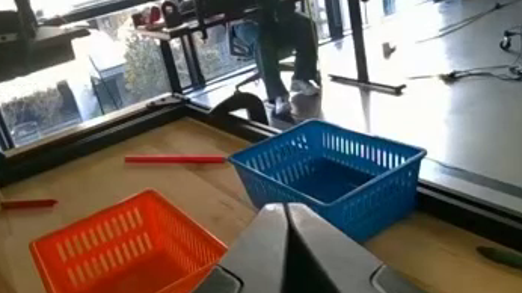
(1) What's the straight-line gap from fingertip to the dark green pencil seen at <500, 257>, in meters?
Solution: roughly 0.300m
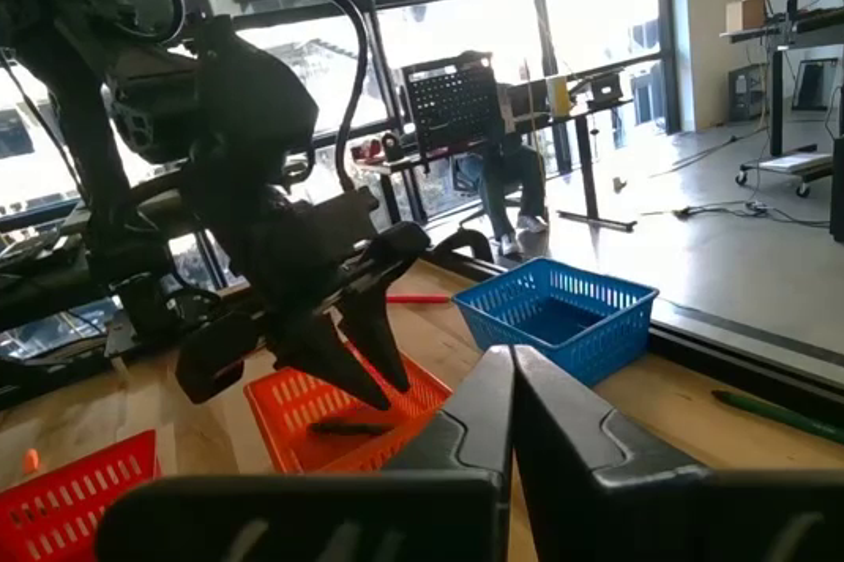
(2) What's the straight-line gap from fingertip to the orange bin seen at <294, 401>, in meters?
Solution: roughly 0.351m
